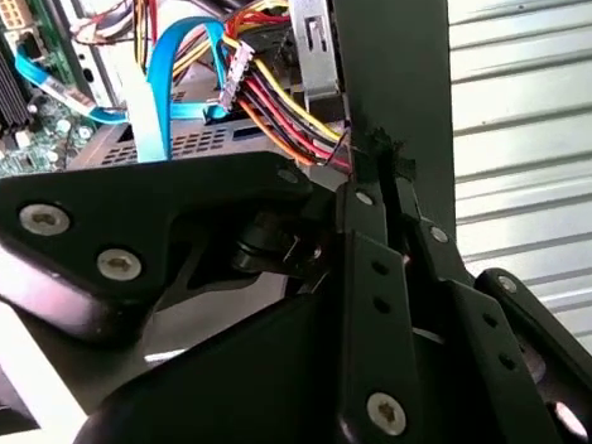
<question>Is it the case that pixel [566, 245] is closer to the camera than pixel [371, 392]?
A. No
B. Yes</question>
<answer>A.</answer>
<question>Is it the case that pixel [222, 10] is closer to the camera than pixel [158, 294]?
A. Yes
B. No</question>
<answer>B.</answer>
<question>Is it the case that pixel [431, 247] is closer to the camera than pixel [193, 202]?
A. No
B. Yes</question>
<answer>A.</answer>
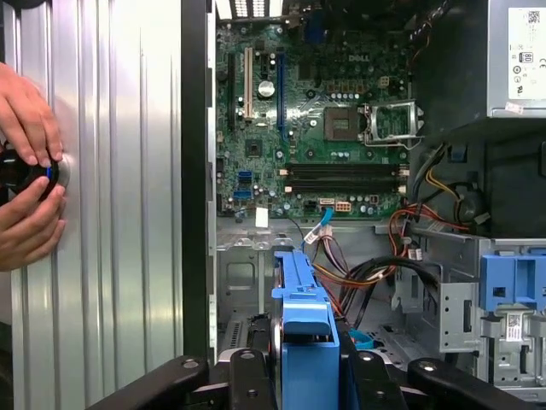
<question>Is it the case that pixel [436, 342] is closer to the camera than pixel [75, 155]?
A. Yes
B. No</question>
<answer>A.</answer>
<question>Is it the case that pixel [467, 96] is closer to the camera than pixel [339, 61]?
A. Yes
B. No</question>
<answer>A.</answer>
